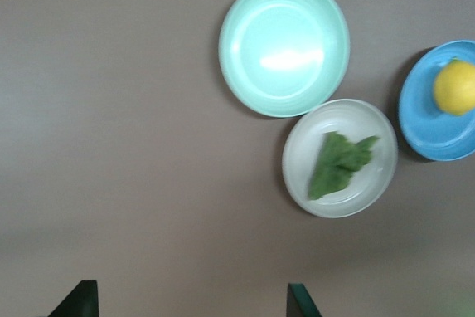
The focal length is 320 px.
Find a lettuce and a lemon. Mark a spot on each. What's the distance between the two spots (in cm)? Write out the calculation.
Lettuce: at (339, 163), depth ≈ 53.4 cm
Lemon: at (456, 87), depth ≈ 49.7 cm
Difference across the image ≈ 20.6 cm
Depth difference = 53.4 − 49.7 = 3.7 cm
Total distance = √(difference across the image² + depth difference²) = √(20.6² + 3.7²) = 20.9 cm
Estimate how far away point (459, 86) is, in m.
0.494
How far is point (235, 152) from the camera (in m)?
0.528
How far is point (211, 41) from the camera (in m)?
0.489
